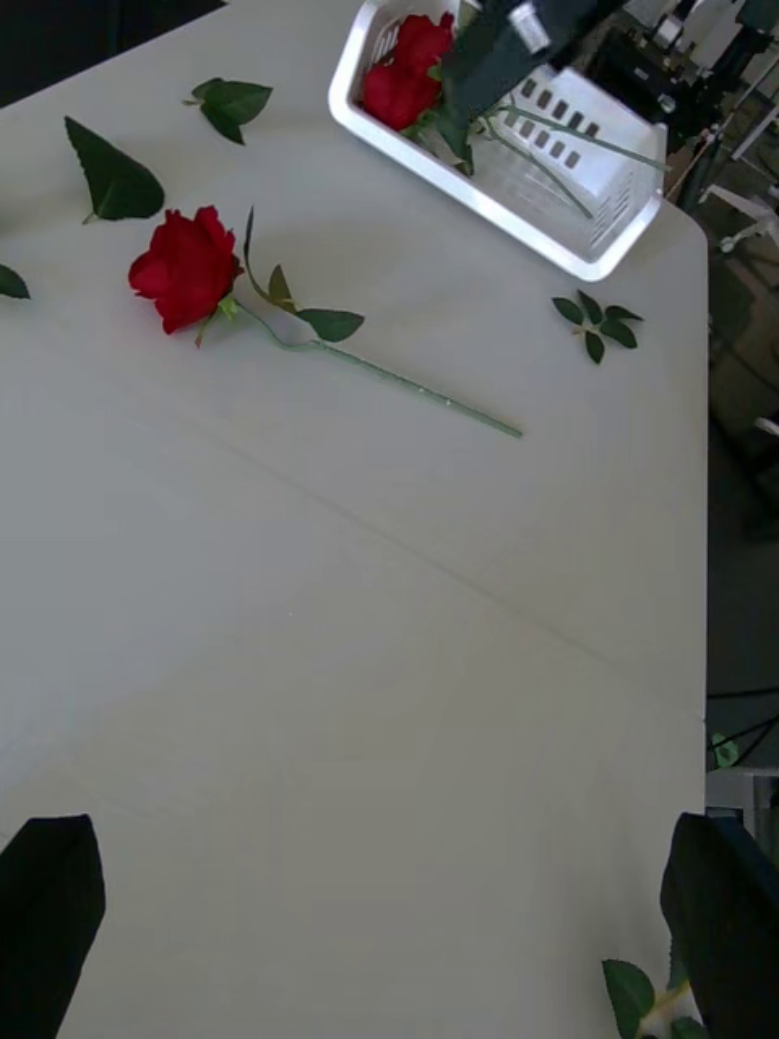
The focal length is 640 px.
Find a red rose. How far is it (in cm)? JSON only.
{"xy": [185, 271], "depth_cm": 43.2}
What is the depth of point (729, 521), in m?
1.982
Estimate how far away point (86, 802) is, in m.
0.303
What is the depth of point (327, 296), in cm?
56.0
